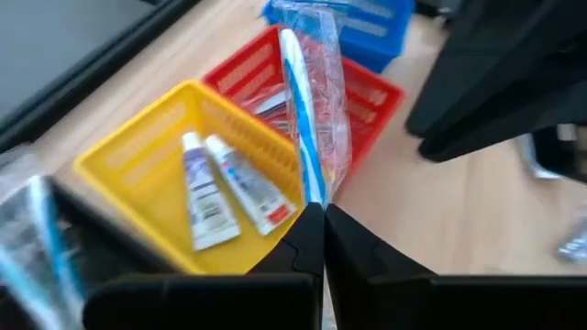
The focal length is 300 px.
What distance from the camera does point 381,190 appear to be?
0.927ft

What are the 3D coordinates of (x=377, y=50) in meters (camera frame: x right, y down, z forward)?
(0.083, -0.119, 0.301)

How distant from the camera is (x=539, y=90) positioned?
10.6 cm

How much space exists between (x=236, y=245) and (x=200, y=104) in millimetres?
125

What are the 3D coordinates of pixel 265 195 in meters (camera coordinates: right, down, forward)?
(-0.026, 0.024, 0.253)

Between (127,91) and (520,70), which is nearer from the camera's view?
(520,70)

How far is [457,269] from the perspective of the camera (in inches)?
9.91

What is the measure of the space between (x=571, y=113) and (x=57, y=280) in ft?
0.87

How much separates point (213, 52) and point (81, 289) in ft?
0.90

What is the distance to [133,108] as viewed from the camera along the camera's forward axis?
30.0cm

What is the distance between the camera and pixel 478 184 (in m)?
0.30

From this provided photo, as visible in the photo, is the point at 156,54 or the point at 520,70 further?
the point at 156,54

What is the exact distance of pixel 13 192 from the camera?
0.18 meters

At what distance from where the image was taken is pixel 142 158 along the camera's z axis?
0.25m

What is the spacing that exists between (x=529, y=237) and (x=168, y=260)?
0.31 meters

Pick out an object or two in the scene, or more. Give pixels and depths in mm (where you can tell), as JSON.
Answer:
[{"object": "wrapped toothbrush", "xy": [304, 120]}, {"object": "red basket", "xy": [371, 102], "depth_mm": 295}, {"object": "yellow basket", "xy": [138, 151], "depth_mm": 242}]

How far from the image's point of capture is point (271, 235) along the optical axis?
0.25 meters

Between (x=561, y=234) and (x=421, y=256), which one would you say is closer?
(x=421, y=256)
